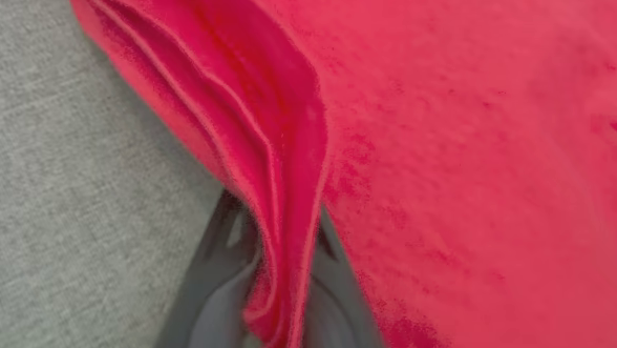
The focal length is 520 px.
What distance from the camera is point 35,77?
124 mm

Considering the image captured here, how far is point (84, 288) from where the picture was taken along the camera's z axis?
103 mm

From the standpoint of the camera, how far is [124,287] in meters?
0.105

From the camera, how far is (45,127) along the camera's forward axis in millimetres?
118

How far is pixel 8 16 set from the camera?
0.132 metres

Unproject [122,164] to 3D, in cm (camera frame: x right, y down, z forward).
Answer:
(-4.4, -0.2, 11.8)

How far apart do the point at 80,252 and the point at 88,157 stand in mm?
24

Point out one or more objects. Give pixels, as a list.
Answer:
- red hem [281, 340]

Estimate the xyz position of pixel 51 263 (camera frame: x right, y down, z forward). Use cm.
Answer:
(-5.4, 1.9, 10.4)

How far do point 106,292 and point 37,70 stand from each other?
0.208 ft

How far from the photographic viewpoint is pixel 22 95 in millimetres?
121

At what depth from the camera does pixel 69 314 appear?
0.327 ft

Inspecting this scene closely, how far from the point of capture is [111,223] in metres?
0.111
